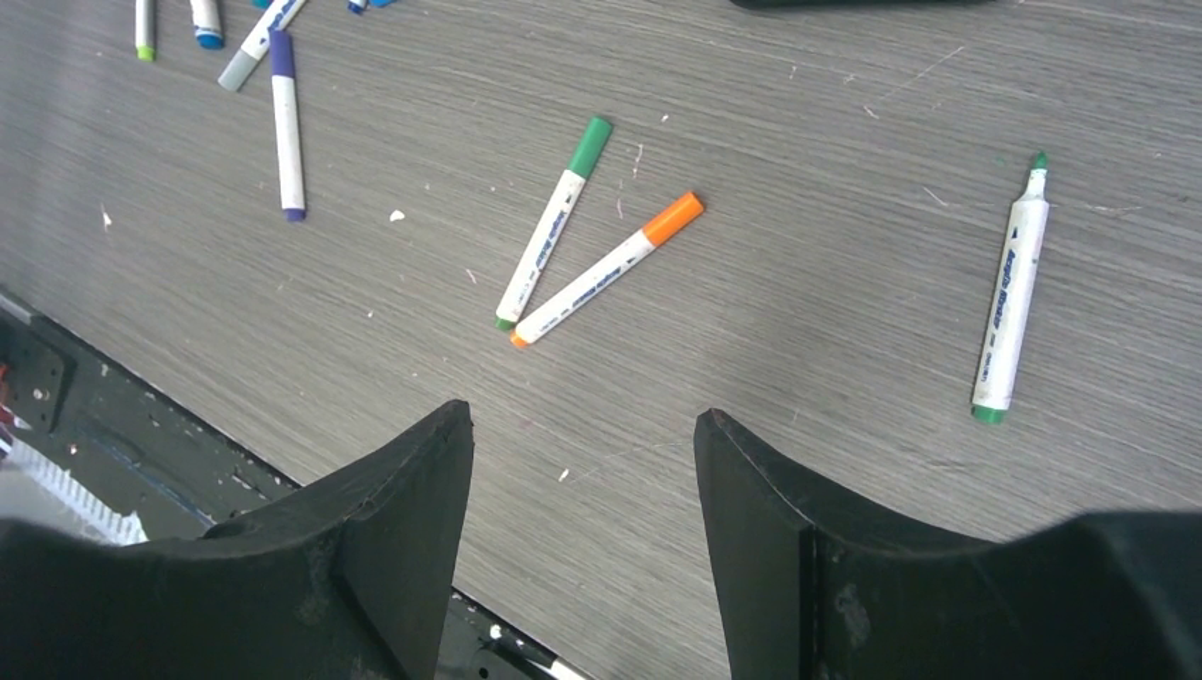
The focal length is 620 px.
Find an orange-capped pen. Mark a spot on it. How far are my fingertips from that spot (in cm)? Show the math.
Where the fingertips would meet: at (581, 422), depth ≈ 14.9 cm
Orange-capped pen: at (686, 208), depth ≈ 29.7 cm
Forward = object depth - fingertip depth = 29.7 - 14.9 = 14.8 cm
Right of the fingertips ≈ 4.8 cm
Down from the fingertips ≈ -8.5 cm
Straight-line distance = √(forward² + right² + down²) = √(14.8² + 4.8² + (-8.5)²) = 17.7 cm
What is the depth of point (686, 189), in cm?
30.6
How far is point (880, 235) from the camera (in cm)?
27.4
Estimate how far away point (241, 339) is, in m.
0.42
